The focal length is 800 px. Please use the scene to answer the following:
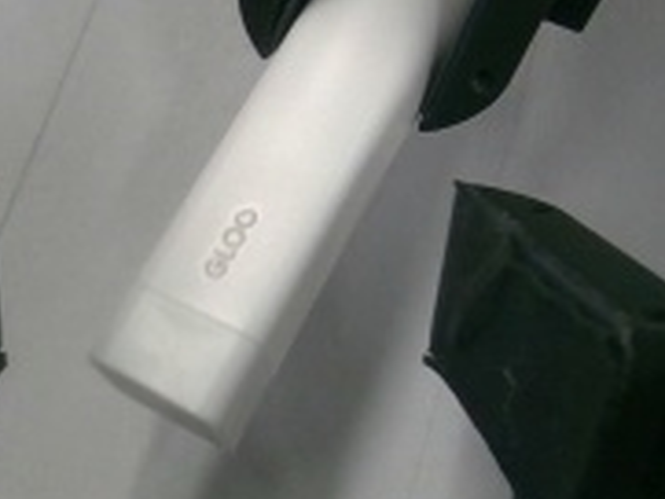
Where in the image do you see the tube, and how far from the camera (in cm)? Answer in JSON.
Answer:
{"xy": [284, 188], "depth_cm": 10.4}

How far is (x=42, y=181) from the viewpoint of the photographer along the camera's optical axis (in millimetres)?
160

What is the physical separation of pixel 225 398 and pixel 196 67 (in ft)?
0.307

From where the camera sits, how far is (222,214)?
0.103 m

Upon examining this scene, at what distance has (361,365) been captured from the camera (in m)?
0.148

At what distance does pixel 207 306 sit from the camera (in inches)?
3.88

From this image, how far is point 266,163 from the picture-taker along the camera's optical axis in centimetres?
10.5

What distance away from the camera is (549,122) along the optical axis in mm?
165

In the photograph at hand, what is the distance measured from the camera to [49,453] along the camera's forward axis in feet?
0.459

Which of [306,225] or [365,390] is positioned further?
[365,390]

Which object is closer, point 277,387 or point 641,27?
point 277,387

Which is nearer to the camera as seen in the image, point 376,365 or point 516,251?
point 516,251

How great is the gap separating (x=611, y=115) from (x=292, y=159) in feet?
0.273

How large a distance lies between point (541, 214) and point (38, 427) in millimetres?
95

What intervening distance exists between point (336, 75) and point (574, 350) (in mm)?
47

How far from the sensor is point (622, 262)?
96 mm

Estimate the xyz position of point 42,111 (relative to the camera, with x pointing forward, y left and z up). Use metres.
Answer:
(0.165, 0.062, 0.030)

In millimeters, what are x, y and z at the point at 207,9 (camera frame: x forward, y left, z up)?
(174, 27, 52)
